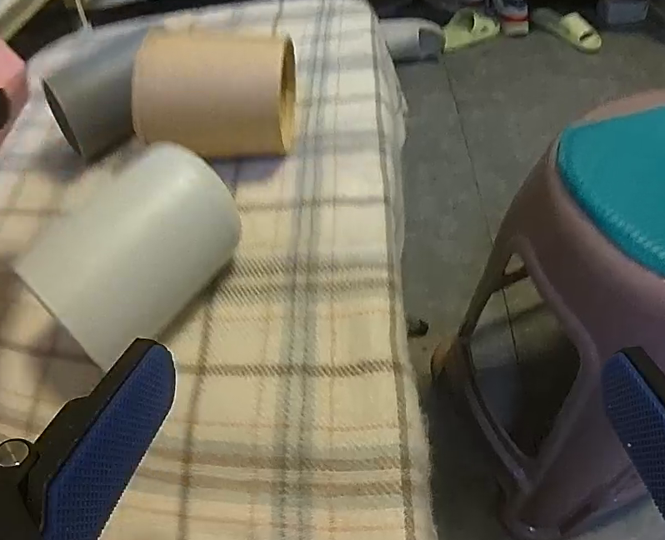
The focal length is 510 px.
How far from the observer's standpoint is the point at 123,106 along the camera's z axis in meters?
0.326

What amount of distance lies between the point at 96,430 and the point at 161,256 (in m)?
0.142

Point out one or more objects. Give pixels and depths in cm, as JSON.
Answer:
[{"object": "purple stool", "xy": [648, 321], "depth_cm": 29.6}]

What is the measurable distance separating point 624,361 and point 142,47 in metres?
0.289

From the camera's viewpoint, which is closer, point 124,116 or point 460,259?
point 124,116

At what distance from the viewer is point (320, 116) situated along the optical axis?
0.343 m

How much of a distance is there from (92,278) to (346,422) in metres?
0.121

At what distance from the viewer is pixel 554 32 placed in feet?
4.347

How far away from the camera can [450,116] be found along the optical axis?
3.725ft

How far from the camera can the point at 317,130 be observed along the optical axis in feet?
1.099

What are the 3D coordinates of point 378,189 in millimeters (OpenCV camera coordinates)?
(27, -46, 293)

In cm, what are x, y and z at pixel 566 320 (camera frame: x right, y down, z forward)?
(17.5, 4.2, 36.0)

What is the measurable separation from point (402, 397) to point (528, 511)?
0.451 metres

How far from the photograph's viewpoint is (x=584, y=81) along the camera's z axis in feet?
3.846

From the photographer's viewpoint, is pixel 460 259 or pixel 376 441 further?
pixel 460 259

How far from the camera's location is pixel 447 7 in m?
1.340

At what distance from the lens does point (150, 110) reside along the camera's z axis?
0.895 ft

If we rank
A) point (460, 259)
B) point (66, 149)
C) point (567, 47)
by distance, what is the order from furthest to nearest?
point (567, 47), point (460, 259), point (66, 149)
